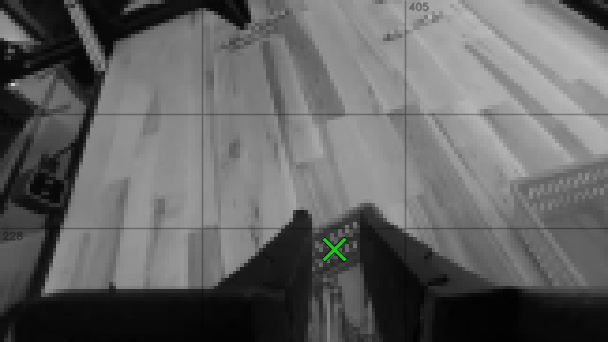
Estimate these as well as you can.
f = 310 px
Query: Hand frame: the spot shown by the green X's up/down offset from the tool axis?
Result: 10.2 cm down.
